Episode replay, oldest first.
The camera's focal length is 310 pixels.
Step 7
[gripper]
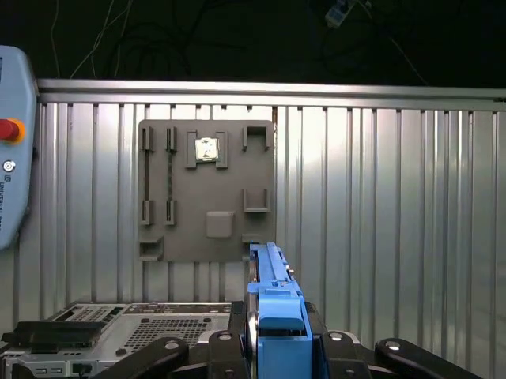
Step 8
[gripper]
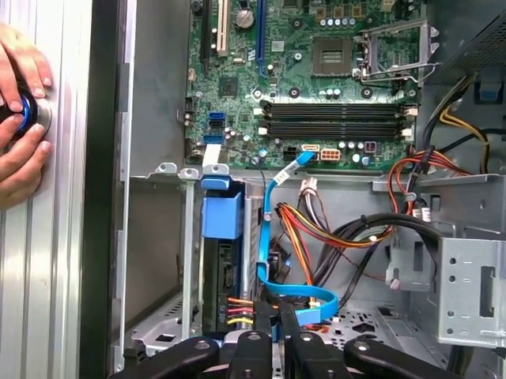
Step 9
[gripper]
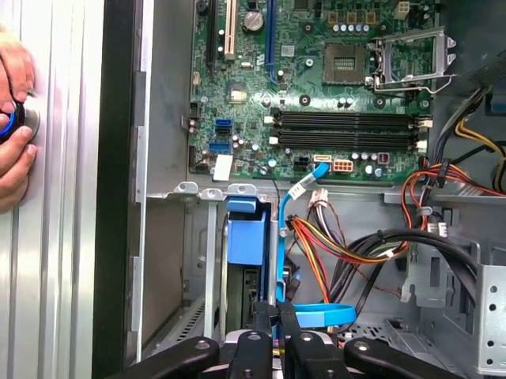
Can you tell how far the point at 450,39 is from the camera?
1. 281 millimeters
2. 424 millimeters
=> 1. 281 millimeters
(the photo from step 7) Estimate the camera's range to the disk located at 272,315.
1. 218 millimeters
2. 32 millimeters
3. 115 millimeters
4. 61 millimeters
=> 3. 115 millimeters
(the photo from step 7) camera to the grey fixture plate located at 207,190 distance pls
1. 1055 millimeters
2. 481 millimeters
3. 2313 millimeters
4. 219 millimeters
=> 2. 481 millimeters
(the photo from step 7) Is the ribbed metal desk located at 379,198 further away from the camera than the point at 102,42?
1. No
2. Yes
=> 1. No
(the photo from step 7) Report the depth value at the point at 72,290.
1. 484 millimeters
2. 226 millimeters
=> 1. 484 millimeters
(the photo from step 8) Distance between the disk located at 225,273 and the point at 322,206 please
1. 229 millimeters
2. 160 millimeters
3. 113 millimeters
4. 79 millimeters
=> 2. 160 millimeters
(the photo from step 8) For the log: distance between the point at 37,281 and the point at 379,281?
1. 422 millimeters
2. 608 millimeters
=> 1. 422 millimeters
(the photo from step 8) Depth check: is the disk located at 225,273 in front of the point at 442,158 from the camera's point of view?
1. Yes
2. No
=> 1. Yes
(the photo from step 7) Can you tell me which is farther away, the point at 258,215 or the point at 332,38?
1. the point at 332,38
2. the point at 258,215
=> 1. the point at 332,38
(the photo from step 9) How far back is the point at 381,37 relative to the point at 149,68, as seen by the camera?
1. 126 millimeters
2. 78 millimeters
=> 1. 126 millimeters
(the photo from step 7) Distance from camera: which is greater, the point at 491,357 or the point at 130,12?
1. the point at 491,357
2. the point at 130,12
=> 2. the point at 130,12
